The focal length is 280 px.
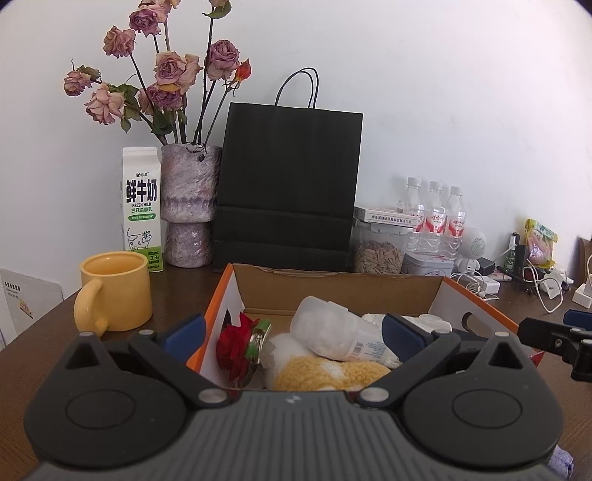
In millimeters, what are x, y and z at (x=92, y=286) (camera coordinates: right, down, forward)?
(-218, 43, 239)

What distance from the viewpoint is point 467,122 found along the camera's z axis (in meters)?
0.572

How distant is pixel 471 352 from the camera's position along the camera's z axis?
7.7 cm

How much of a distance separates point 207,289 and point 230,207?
0.156 m

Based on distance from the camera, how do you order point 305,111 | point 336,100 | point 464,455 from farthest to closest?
1. point 336,100
2. point 305,111
3. point 464,455

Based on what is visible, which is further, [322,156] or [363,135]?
[363,135]

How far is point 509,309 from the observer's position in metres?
0.434

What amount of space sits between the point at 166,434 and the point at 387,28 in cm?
79.5

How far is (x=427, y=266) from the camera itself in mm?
514

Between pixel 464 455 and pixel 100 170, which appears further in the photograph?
pixel 100 170

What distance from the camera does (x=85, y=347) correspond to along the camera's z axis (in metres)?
0.070

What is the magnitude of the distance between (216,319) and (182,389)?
0.588 feet

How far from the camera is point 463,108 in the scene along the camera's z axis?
56.3cm

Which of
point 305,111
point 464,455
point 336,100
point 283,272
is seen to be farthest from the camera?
point 336,100

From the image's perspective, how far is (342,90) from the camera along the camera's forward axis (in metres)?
0.548

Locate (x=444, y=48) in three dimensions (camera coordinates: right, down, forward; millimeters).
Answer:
(408, -538, 519)

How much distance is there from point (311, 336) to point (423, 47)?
0.738m

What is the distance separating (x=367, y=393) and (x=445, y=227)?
64.0 centimetres

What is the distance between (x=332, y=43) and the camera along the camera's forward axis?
1.696ft

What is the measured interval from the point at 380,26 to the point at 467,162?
0.421 metres

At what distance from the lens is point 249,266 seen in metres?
0.359

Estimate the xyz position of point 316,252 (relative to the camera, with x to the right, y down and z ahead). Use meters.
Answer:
(0.042, 0.011, 0.517)

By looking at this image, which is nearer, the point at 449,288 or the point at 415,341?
the point at 415,341
